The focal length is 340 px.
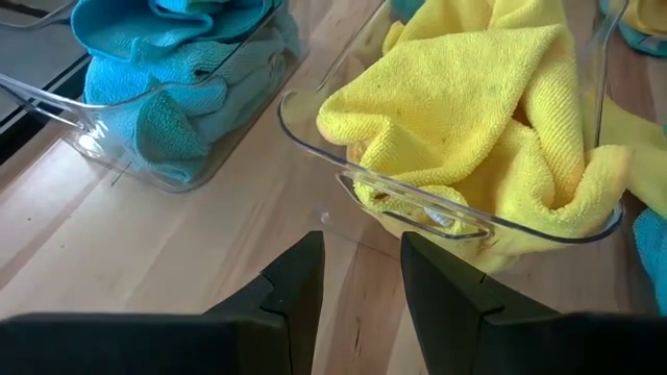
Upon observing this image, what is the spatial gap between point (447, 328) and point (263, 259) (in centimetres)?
18.5

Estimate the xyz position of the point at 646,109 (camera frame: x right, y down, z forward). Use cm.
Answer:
(28.5, -7.5, 30.7)

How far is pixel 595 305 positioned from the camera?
0.709 ft

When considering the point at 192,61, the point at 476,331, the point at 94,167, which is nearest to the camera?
the point at 476,331

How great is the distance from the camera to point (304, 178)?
0.276 metres

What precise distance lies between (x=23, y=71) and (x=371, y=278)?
0.396m

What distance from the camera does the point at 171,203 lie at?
0.266 m

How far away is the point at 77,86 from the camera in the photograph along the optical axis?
1.087ft

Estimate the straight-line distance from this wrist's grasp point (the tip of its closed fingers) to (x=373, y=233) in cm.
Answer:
14.0

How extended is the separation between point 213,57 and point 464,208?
0.198m

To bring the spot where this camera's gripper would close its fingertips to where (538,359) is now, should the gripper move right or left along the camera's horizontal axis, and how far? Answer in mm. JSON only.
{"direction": "right", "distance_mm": 18}

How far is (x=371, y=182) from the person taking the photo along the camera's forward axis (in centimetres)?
15.6

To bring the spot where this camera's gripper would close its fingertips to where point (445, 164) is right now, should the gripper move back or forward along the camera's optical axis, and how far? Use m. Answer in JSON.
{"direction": "forward", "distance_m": 0.073}

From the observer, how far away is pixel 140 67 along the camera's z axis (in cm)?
22.9

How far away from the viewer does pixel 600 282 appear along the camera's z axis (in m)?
0.224

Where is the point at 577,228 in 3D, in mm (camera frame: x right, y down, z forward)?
(97, 15, 135)

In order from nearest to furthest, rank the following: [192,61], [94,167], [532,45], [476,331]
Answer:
[476,331]
[532,45]
[192,61]
[94,167]

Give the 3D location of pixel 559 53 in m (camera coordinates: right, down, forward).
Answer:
(0.127, -0.078, 0.190)

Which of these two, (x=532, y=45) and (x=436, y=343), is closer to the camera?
(x=436, y=343)

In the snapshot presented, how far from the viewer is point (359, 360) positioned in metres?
0.203

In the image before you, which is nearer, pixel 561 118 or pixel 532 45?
pixel 561 118

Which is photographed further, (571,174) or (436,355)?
(571,174)

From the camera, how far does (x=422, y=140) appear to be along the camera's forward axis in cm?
19.3

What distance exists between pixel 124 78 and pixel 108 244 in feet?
0.397

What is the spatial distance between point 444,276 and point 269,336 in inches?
1.68

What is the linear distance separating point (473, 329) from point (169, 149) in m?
0.233

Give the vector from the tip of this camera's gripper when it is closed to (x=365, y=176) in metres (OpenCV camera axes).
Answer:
(0.003, -0.026, 0.044)
